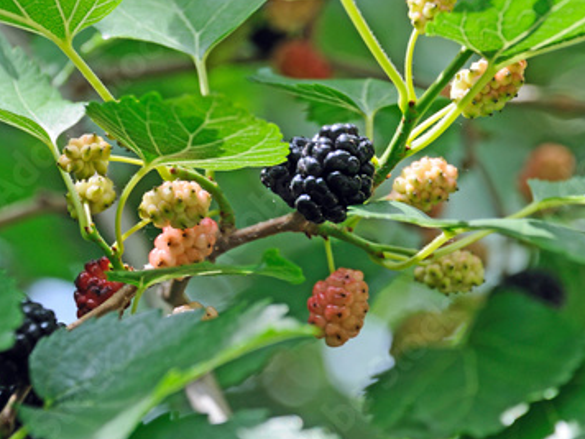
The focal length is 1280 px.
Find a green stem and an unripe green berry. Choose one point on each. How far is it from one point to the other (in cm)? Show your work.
Green stem: at (414, 117), depth ≈ 22.8 cm
Unripe green berry: at (490, 91), depth ≈ 23.1 cm
Gap in the image plane ≈ 1.5 cm
Depth gap = 23.1 - 22.8 = 0.3 cm
Distance = √(gap in the image plane² + depth gap²) = √(1.5² + 0.3²) = 1.5 cm
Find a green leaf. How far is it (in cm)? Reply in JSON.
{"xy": [549, 242], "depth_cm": 20.7}
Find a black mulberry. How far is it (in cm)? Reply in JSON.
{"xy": [324, 173], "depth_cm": 23.1}
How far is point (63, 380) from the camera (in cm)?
21.2
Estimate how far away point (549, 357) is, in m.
0.303
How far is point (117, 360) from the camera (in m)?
0.211
